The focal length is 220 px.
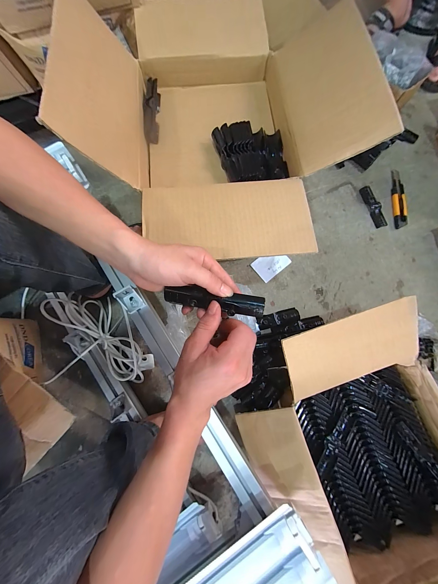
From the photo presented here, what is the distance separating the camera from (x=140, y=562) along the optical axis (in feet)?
0.714

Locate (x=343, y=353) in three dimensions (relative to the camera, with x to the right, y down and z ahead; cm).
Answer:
(23.1, 11.4, 41.4)

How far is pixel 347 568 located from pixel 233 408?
12.04 inches

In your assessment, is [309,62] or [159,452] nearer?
[159,452]

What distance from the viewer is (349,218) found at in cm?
66.0

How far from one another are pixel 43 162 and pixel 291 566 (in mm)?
613

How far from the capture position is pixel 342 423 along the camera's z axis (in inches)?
18.63

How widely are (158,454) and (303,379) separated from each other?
10.93 inches

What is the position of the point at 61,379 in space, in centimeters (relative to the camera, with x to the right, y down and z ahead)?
(-39.0, 21.6, 55.3)

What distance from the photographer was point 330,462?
45.7 centimetres

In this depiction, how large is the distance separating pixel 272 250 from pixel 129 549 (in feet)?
1.235

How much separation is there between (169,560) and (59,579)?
0.323m

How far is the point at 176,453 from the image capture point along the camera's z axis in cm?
24.4

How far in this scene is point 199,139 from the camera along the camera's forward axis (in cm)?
46.9

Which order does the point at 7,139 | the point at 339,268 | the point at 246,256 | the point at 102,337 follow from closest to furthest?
the point at 7,139 → the point at 246,256 → the point at 102,337 → the point at 339,268

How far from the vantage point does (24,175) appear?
22.1 cm

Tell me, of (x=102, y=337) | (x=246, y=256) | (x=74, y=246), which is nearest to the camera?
(x=246, y=256)

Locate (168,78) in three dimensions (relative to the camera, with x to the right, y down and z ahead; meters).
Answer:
(-0.108, -0.459, 0.479)

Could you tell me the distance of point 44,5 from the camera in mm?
419

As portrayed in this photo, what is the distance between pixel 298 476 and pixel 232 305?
36.9 centimetres

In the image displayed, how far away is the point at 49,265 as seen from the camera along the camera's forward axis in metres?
0.327

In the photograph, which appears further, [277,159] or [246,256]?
[277,159]

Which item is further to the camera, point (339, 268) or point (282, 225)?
point (339, 268)
